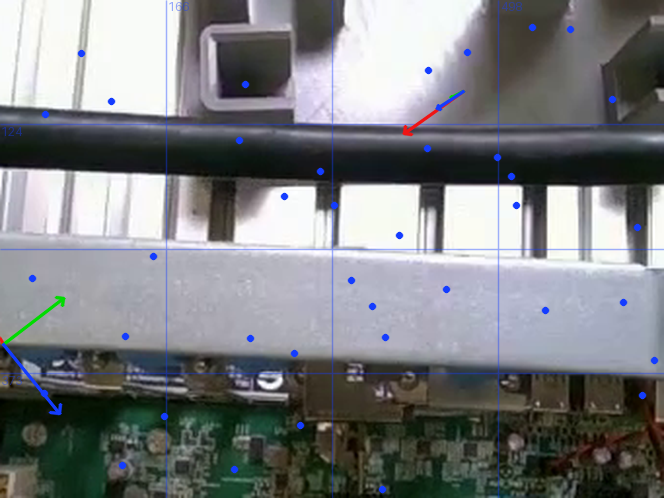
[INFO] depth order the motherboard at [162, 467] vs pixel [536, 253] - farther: Pixel [536, 253]
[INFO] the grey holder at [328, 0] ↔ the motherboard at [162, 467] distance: 17.6 centimeters
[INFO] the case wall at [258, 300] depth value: 10.8 centimeters
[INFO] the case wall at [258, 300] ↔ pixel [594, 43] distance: 24.6 centimeters
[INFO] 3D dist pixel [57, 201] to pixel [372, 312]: 21.0 centimeters
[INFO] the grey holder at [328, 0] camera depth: 28.7 centimeters
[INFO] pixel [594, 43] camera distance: 31.0 centimeters
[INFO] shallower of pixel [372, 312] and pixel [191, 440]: Pixel [372, 312]
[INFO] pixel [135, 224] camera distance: 28.7 centimeters
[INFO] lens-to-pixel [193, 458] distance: 25.2 centimeters
